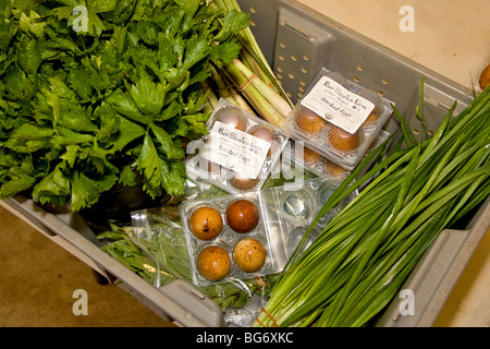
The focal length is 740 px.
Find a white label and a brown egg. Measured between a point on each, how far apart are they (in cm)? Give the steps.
White label: pixel (338, 105), depth ≈ 94.8 cm
Brown egg: pixel (242, 215), depth ≈ 93.9 cm
Difference across the image ≈ 18.7 cm
Depth difference = 94.8 - 93.9 = 0.9 cm
Straight-line distance = √(difference across the image² + depth difference²) = √(18.7² + 0.9²) = 18.7 cm
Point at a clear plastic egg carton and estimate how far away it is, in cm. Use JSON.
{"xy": [338, 118], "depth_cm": 94.2}
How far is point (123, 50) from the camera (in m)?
0.860
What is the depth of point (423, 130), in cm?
94.8
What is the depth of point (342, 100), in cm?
95.0
